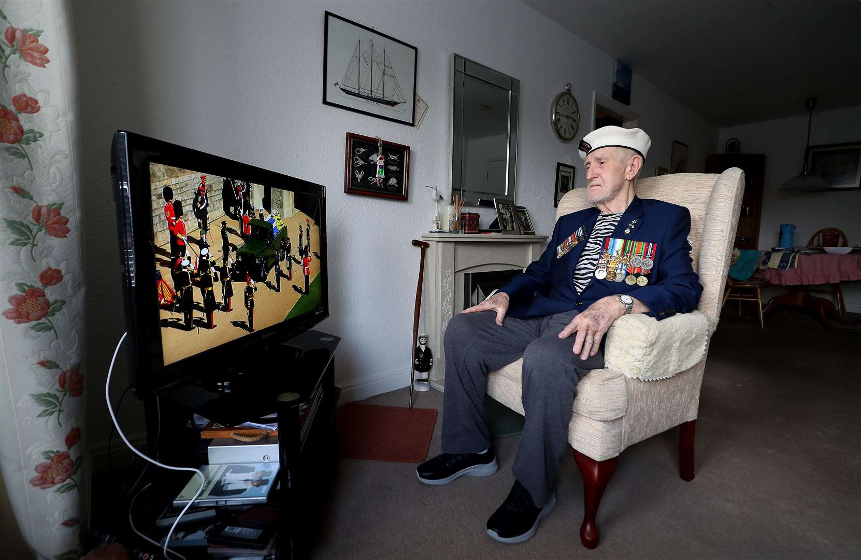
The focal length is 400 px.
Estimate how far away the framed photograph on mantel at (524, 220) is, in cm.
269.7
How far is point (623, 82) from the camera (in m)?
3.453
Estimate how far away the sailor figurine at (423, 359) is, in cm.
216.2
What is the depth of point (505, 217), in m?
2.535
